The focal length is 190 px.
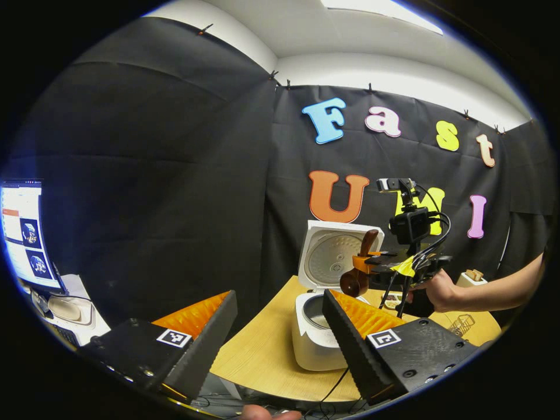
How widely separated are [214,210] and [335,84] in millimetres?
1127

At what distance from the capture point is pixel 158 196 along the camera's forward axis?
54.6cm

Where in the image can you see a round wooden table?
[263,356]

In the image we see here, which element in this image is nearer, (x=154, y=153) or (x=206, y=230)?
(x=154, y=153)

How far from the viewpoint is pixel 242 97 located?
76.0cm

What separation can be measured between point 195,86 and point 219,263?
2.860 feet

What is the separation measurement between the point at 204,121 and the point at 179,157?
0.20 metres

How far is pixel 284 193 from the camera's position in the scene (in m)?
0.96

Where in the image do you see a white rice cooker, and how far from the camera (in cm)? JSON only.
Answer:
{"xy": [316, 338], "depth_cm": 24.8}

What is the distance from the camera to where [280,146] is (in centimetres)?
98.0

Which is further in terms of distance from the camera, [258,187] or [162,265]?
[258,187]

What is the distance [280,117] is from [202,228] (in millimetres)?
831

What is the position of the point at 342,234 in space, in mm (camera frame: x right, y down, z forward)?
(155, 69, 442)

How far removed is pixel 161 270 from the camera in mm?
556

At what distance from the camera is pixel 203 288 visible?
71.0 centimetres

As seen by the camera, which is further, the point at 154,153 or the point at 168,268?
the point at 168,268

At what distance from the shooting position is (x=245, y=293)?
0.91 meters

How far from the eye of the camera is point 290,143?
973mm

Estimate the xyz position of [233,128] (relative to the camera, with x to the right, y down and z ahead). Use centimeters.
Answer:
(-21.8, -42.7, 76.1)
